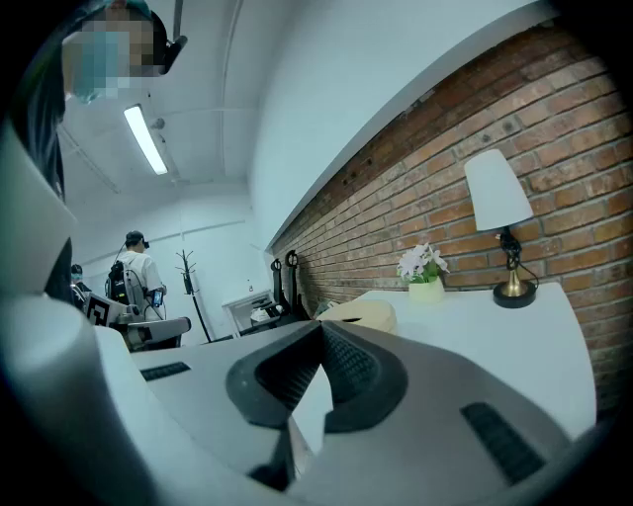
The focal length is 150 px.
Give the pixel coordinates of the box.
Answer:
[360, 314]

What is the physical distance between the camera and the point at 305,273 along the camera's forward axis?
1.672 meters

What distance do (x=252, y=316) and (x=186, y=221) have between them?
2397mm

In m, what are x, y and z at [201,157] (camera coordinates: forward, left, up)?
(2.162, 2.259, 1.786)

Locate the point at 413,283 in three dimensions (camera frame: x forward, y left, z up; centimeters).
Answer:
(48.2, -34.7, -12.1)

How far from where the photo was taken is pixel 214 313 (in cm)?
231.1

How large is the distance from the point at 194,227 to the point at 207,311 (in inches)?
66.13

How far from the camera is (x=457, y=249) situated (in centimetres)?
41.0

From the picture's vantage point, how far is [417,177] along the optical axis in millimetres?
475

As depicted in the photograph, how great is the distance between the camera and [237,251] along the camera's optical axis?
2766 millimetres

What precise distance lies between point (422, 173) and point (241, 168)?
3604mm

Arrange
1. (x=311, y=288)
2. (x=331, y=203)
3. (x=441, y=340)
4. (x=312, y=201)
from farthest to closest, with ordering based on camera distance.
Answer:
(x=311, y=288)
(x=312, y=201)
(x=331, y=203)
(x=441, y=340)

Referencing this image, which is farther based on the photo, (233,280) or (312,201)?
(233,280)

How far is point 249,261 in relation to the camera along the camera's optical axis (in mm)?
2813

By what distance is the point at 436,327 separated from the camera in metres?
0.311

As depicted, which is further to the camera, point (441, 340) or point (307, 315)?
point (307, 315)

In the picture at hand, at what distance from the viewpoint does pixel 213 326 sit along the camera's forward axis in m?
2.245

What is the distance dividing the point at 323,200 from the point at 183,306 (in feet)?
10.100
